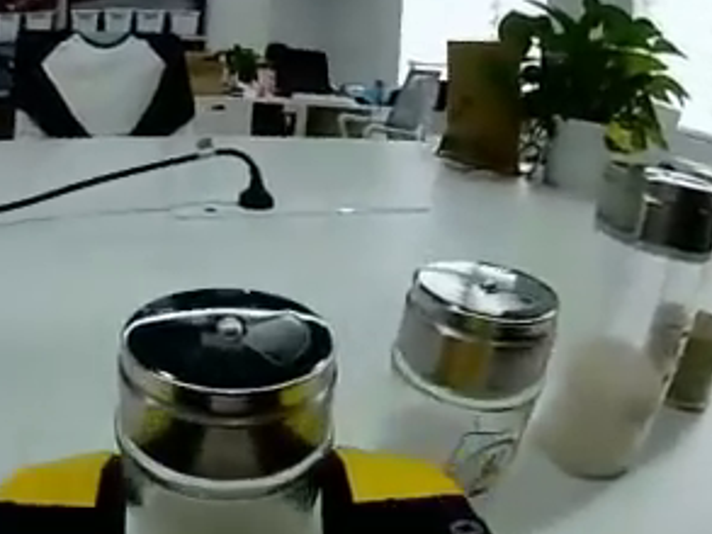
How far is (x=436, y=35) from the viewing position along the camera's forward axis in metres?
3.753

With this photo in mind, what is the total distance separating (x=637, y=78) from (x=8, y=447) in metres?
0.951

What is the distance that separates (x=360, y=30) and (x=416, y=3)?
3.160ft

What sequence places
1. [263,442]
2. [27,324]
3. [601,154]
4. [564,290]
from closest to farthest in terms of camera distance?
[263,442]
[27,324]
[564,290]
[601,154]

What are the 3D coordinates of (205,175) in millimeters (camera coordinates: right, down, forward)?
(-194, -119, 635)

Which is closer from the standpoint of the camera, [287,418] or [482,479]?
[287,418]

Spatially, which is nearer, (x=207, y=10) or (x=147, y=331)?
(x=147, y=331)

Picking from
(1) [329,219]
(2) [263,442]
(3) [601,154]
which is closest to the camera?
(2) [263,442]

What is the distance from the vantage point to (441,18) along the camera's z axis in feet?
12.035

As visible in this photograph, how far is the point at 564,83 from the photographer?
32.23 inches

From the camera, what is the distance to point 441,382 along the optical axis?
125 mm

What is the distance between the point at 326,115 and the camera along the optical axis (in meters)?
3.420

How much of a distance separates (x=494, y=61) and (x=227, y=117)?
2.116 metres

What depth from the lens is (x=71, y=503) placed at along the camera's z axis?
0.250ft

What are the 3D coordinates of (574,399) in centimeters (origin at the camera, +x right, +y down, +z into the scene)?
(9.3, 5.4, 19.4)

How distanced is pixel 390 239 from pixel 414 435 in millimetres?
346

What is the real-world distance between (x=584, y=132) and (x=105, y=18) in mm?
4685

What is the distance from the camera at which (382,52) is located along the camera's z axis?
4.430 meters

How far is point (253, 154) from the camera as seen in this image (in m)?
0.837

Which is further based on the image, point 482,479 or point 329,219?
point 329,219

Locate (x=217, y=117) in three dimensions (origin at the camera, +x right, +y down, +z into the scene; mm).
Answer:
(-754, -836, 2682)

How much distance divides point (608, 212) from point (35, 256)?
36.5 cm

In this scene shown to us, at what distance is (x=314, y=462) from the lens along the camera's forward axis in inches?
3.84
